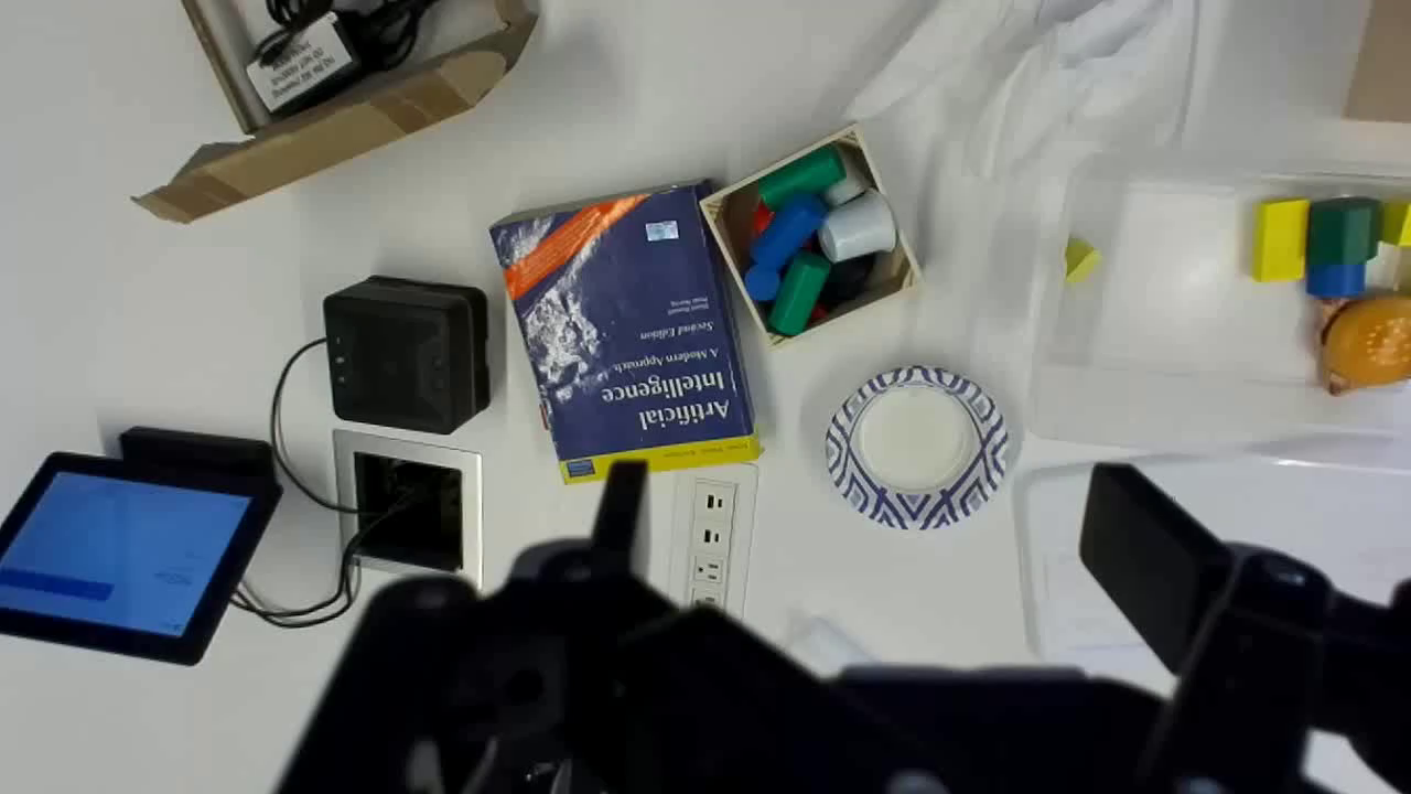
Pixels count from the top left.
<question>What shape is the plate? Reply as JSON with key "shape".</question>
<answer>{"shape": "round"}</answer>
<question>I'm trying to tell which is farther from the camera, the power strip at pixel <710, 542> or the blue book at pixel <633, 330>.</question>
<answer>the power strip</answer>
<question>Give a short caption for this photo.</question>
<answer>A black robot gripper hovers over a white table holding a textbook, a patterned plate, colorful blocks and electronics.</answer>
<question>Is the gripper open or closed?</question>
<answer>The gripper is open, with its fingers spread wide apart.</answer>
